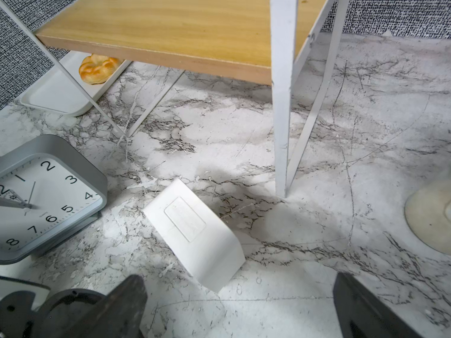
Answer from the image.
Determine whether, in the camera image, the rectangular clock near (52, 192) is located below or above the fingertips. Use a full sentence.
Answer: The rectangular clock near (52, 192) appears above the fingertips in the camera image.
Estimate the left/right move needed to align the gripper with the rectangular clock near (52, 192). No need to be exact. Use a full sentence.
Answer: The off-center distance of the rectangular clock near (52, 192) from the gripper centerline is 8 in to the left.
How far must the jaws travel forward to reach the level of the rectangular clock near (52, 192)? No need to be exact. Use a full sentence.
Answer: Moving straight along its axis, the tool tip reaches the level of the rectangular clock near (52, 192) after 5 in.
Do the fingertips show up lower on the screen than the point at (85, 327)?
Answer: No.
